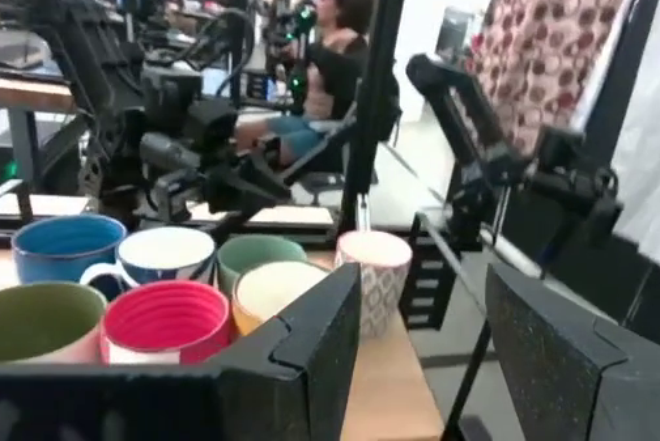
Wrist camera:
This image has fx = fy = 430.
**Question:** If x were measured rightward from the left edge, which of the mug @ [35, 322] and the image centre would have the higher x, the centre or the object?
A: the centre
B: the object
**Answer:** A: the centre

**Question:** Which side should I shove the mug @ [35, 322] from, right or left, so it slides out of the frame across the more distant side edge?
A: left
B: right
**Answer:** A: left

